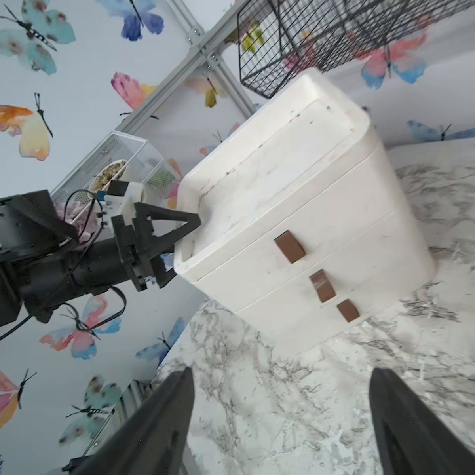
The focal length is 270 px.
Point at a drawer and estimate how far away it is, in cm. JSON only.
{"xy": [365, 195], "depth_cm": 27.9}
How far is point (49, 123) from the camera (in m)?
0.552
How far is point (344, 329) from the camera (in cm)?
42.3
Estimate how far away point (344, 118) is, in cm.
28.4
